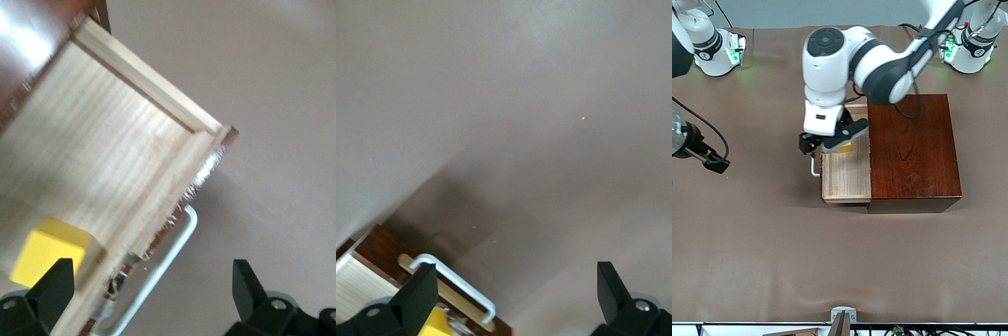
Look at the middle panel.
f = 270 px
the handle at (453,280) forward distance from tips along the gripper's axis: 25.4 cm
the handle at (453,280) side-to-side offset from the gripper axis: left by 11.9 cm
